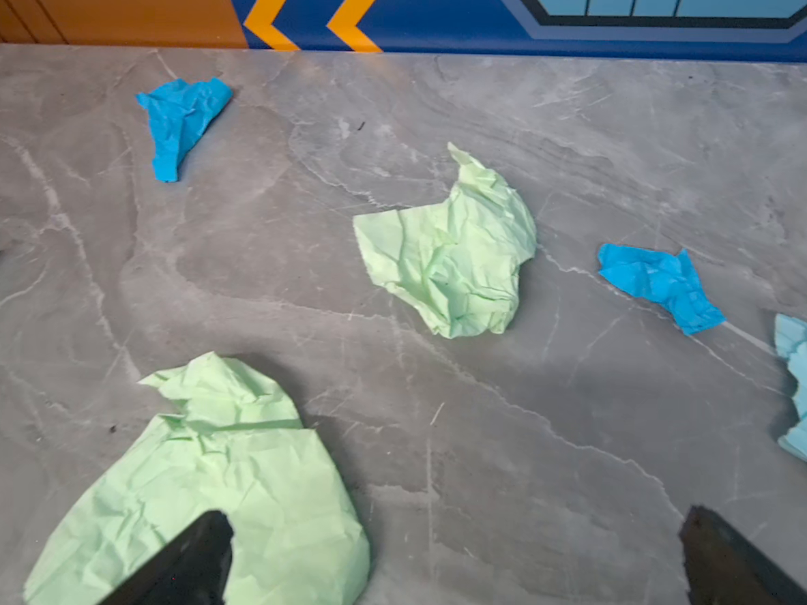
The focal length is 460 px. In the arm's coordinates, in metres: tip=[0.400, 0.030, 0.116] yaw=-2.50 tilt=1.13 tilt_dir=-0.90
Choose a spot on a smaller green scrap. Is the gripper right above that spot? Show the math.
Smaller green scrap: at (455, 250)
Spot straight below the gripper: (464, 586)
Gap right in the image ≈ -0.002 m
Gap up in the image ≈ 0.131 m
Image right, in the arm's axes = (cos(yaw), sin(yaw)) = (cos(-2.50), sin(-2.50)) = (-0.801, -0.598)
Image up, in the arm's axes = (-sin(yaw), cos(yaw)) = (0.598, -0.801)
Move = gap right × image right + gap up × image up = -0.002 × (-0.801, -0.598) + 0.131 × (0.598, -0.801) = (0.080, -0.104) m
New position = tip + move = (0.400, 0.030) + (0.080, -0.104) = (0.480, -0.074) m
Length of the move = √(0.080² + (-0.104)²) = 0.131 m
Lined up (within 0.02 m)? 0.131 ≥ 0.02, so no
